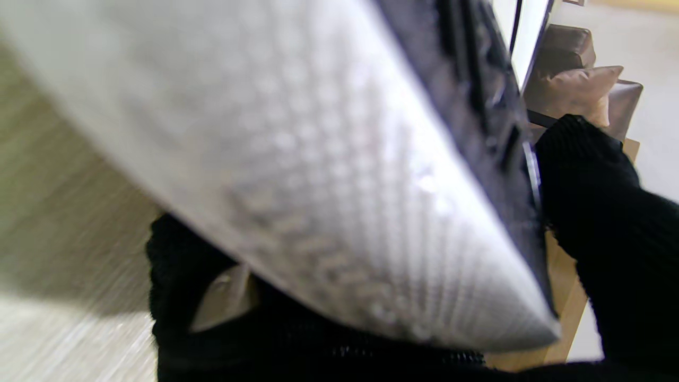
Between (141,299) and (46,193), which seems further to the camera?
(141,299)

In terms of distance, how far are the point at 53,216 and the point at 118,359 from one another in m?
0.059

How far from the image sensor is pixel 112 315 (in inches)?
3.30

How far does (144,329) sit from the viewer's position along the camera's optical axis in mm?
96

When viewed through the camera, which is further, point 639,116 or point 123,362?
point 639,116

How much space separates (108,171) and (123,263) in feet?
0.095

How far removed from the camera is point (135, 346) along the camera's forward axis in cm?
9.6

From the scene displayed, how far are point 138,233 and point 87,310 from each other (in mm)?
24

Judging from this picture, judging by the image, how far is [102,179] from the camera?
0.067m

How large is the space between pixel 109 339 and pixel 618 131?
691 mm

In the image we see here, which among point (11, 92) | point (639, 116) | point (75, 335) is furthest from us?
point (639, 116)

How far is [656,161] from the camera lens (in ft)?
1.460

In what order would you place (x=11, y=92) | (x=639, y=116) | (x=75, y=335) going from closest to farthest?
(x=11, y=92), (x=75, y=335), (x=639, y=116)

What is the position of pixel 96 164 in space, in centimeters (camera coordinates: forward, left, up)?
(6.5, 5.6, 0.5)

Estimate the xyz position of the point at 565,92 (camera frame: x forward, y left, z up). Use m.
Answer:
(0.547, -0.417, 0.182)

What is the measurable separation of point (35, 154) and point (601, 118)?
697mm

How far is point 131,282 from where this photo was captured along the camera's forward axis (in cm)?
8.5

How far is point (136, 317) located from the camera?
0.091 metres

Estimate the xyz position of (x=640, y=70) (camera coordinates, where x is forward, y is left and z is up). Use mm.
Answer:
(523, -543, 218)

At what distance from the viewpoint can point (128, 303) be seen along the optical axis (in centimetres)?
8.7

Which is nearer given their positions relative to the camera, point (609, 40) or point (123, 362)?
point (123, 362)

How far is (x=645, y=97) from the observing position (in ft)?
1.638
